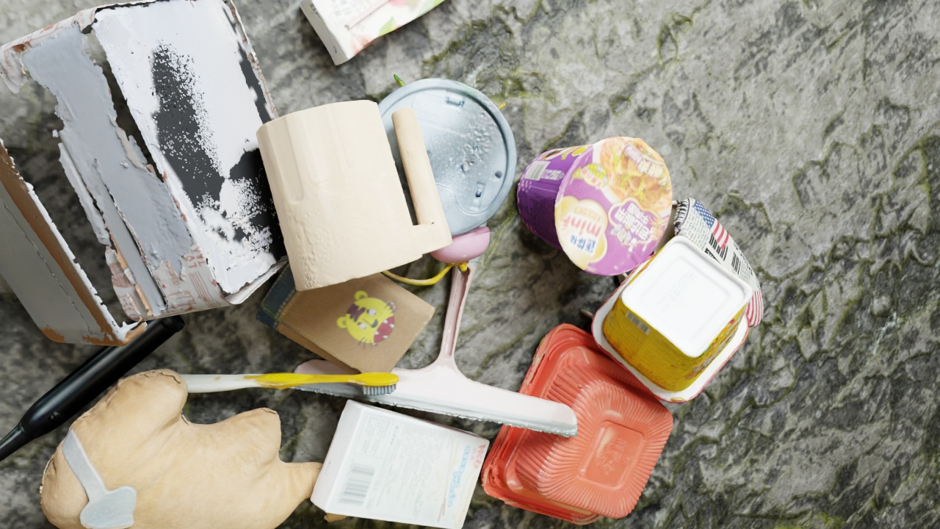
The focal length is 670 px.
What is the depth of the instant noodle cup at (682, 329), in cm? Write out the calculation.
Edge pixels: (726, 267), (631, 372)
True span ≈ 12.2 cm
Span in the image = √((726 - 631)² + (372 - 267)²) = 142 px
Depth = focal length × true span / span in the image = 670 × 12.2 / 142 = 57.6 cm
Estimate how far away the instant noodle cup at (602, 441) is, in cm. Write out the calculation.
Edge pixels: (586, 331), (506, 504)
True span ≈ 18.3 cm
Span in the image = √((586 - 506)² + (504 - 331)²) = 191 px
Depth = focal length × true span / span in the image = 670 × 18.3 / 191 = 64.2 cm
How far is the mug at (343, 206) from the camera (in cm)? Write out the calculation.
Edge pixels: (332, 103), (376, 273)
True span ≈ 11.6 cm
Span in the image = √((376 - 332)² + (273 - 103)²) = 176 px
Depth = focal length × true span / span in the image = 670 × 11.6 / 176 = 44.2 cm
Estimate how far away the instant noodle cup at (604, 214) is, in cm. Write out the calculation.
Edge pixels: (517, 205), (671, 205)
True span ≈ 13.2 cm
Span in the image = 671 - 517 = 154 px
Depth = focal length × true span / span in the image = 670 × 13.2 / 154 = 57.4 cm
